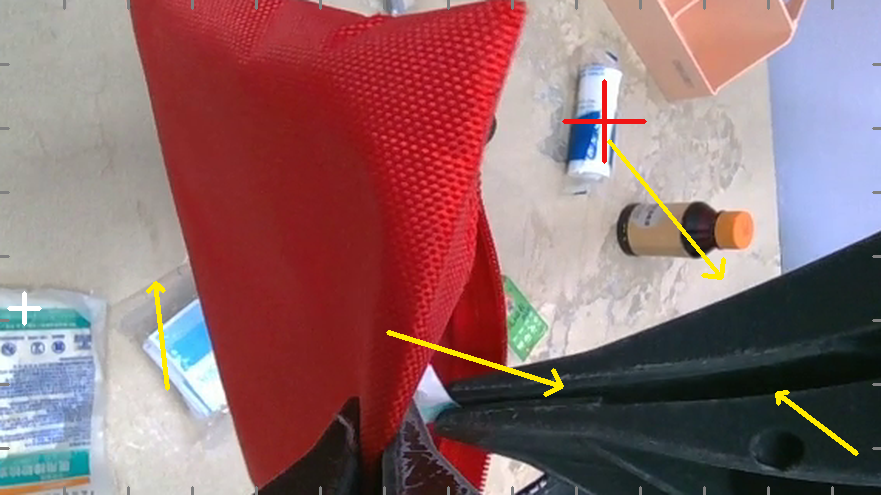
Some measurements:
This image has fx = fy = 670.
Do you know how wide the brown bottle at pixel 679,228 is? 4.3 cm.
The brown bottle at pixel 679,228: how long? 10.6 cm.
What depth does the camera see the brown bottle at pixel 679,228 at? 51.0 cm.
